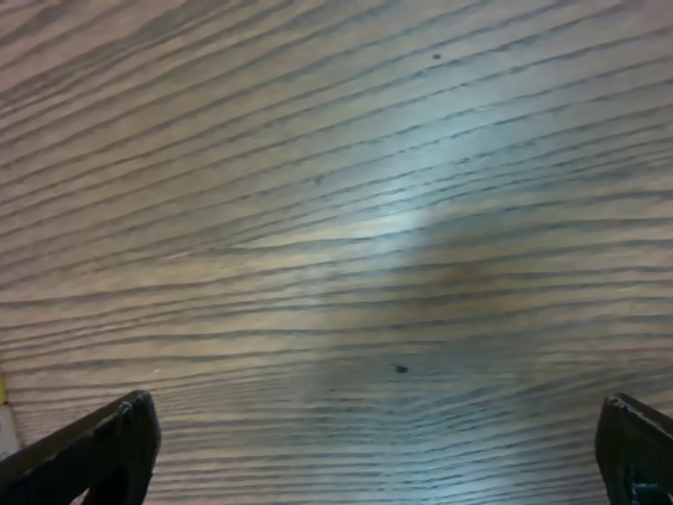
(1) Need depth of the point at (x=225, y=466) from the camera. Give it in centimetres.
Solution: Around 20.2 cm.
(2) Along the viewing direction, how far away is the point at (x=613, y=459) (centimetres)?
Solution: Around 8.5 cm.
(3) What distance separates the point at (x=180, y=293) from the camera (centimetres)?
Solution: Around 20.2 cm.
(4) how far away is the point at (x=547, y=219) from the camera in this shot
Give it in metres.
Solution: Around 0.163 m.
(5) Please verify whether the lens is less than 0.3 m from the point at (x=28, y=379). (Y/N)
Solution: Y.
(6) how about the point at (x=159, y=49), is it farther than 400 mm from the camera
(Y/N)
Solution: N.
